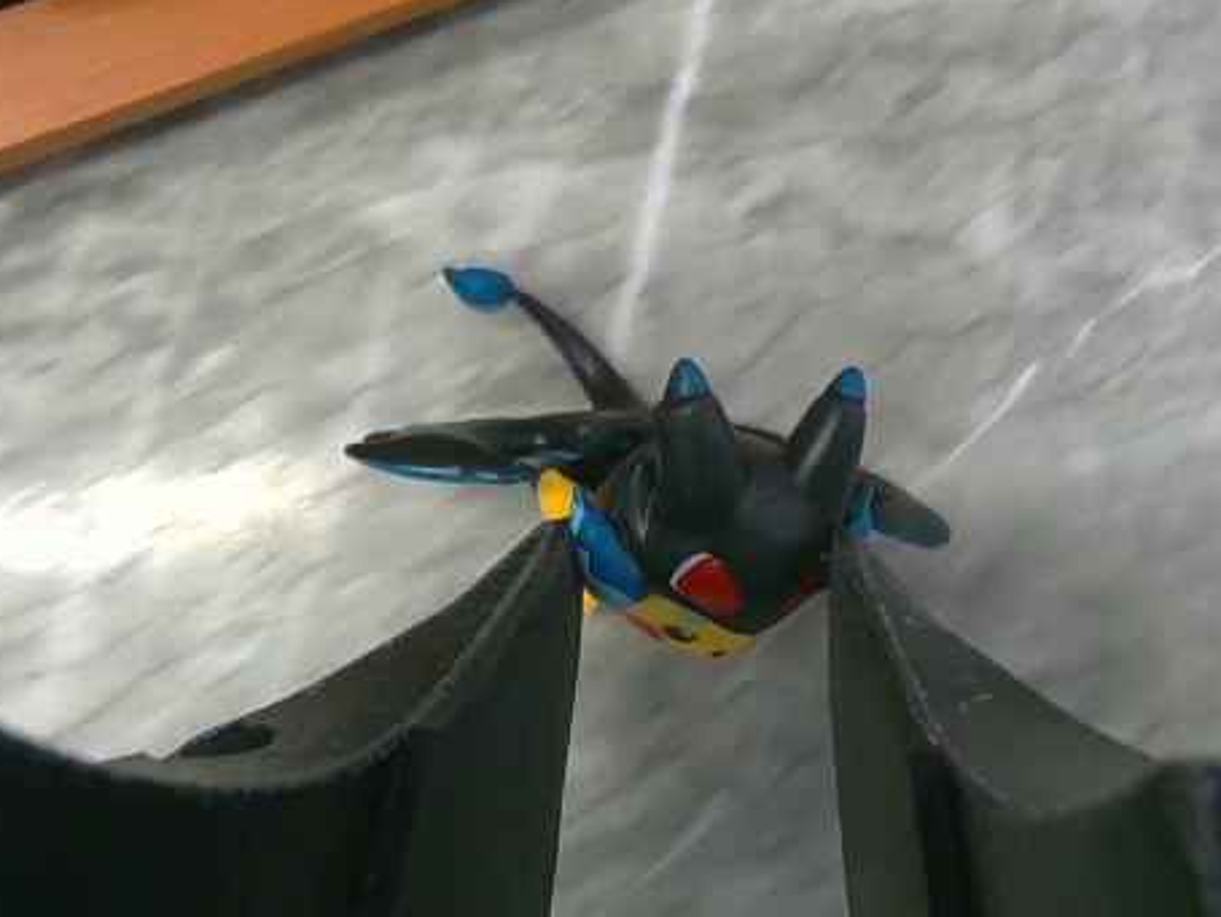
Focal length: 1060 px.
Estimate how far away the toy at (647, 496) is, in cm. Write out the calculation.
Actual size ≈ 3.5 cm
Edge pixels: (616, 610), (684, 361)
Apparent size = √((684 − 616)² + (610 − 361)²) = 258 px
Depth = focal length × actual size / apparent size = 1060 × 3.5 / 258 = 14.4 cm
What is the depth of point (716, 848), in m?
0.190
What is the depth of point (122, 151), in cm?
18.4
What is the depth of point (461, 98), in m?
0.198
